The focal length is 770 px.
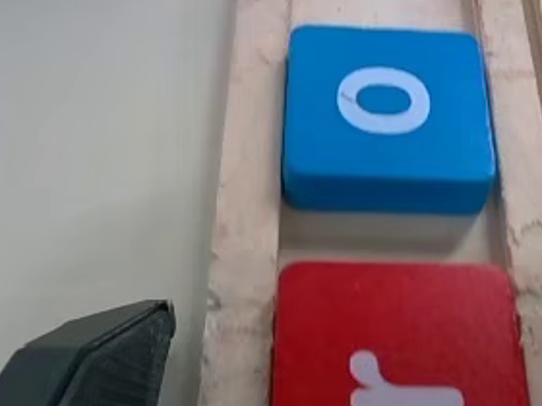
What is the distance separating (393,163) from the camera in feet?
0.342

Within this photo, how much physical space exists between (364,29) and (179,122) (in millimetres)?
34

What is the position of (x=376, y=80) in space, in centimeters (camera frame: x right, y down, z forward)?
(1.6, -1.8, 11.4)

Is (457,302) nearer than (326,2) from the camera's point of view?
Yes

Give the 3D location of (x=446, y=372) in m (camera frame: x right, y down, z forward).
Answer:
(0.020, 0.020, 0.085)

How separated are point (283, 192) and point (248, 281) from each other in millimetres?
15

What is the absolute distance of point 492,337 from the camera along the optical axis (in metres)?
0.087

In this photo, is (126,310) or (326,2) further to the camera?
(326,2)

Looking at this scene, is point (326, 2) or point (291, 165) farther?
point (326, 2)

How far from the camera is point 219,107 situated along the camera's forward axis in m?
0.132

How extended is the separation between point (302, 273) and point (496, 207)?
0.108 feet

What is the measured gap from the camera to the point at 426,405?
0.082 meters

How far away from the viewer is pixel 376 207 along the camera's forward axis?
0.106 metres

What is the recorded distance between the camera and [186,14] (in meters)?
0.145

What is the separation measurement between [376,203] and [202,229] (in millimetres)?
28

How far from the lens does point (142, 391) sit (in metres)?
0.090

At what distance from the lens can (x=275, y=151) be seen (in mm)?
113

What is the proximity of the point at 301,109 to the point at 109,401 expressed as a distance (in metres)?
0.051

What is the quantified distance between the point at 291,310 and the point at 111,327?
2.1 centimetres

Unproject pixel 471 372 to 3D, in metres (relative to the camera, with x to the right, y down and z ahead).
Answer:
(0.023, 0.020, 0.085)

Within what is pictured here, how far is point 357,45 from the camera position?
0.385ft
